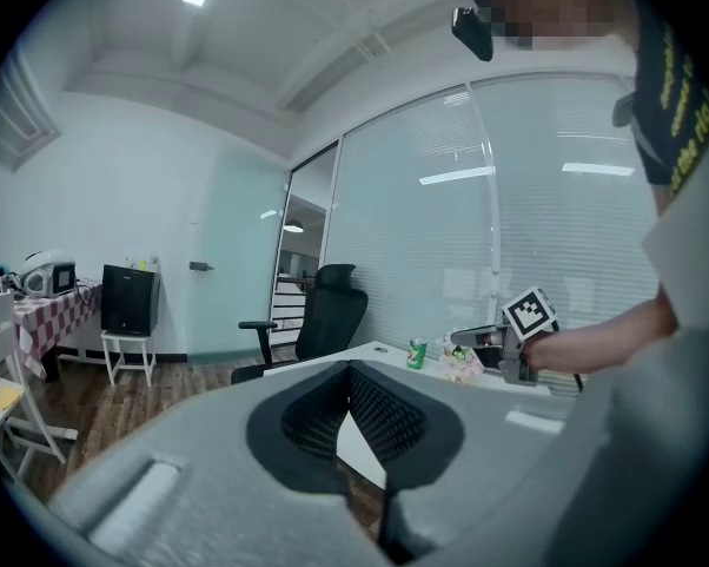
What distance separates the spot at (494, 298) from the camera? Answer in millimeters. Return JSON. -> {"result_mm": 634}
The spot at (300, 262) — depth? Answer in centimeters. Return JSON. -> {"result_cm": 201}
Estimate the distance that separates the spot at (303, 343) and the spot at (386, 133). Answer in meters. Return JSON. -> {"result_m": 1.60}
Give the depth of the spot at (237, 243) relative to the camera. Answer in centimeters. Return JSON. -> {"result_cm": 165}
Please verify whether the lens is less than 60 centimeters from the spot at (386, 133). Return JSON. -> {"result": false}
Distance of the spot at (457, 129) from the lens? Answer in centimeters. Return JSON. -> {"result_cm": 73}
